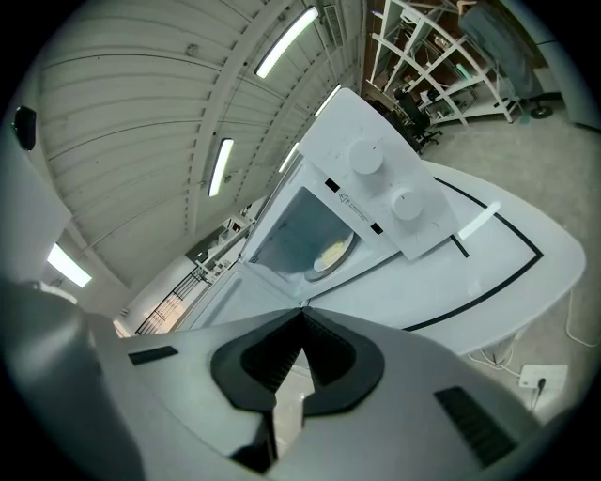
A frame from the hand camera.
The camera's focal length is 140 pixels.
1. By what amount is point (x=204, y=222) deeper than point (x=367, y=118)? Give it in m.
Point (x=204, y=222) is 2.99 metres farther back.
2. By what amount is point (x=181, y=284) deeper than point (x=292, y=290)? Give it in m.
Point (x=181, y=284) is 2.20 metres farther back.
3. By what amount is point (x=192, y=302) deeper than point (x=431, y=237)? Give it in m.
Point (x=192, y=302) is 2.43 metres farther back.
